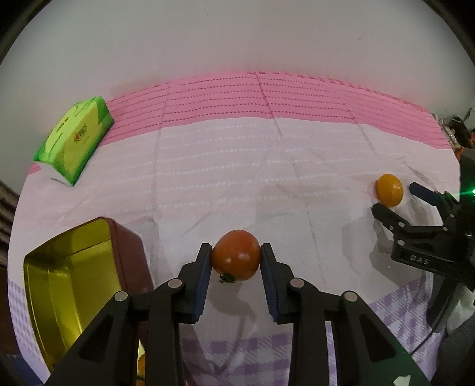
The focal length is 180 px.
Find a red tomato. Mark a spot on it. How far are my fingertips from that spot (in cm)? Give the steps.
Where the fingertips would meet: at (236, 249), depth ≈ 13.1 cm
Red tomato: at (236, 254), depth ≈ 10.0 cm
Forward = object depth - fingertip depth = 10.0 - 13.1 = -3.1 cm
Right of the fingertips ≈ 0.0 cm
Down from the fingertips ≈ -0.6 cm
Distance = sqrt(forward^2 + right^2 + down^2) = sqrt((-3.1)^2 + 0.0^2 + (-0.6)^2) = 3.2 cm
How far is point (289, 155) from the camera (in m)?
0.198
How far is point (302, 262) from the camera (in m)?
0.147
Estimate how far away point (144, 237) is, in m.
0.158
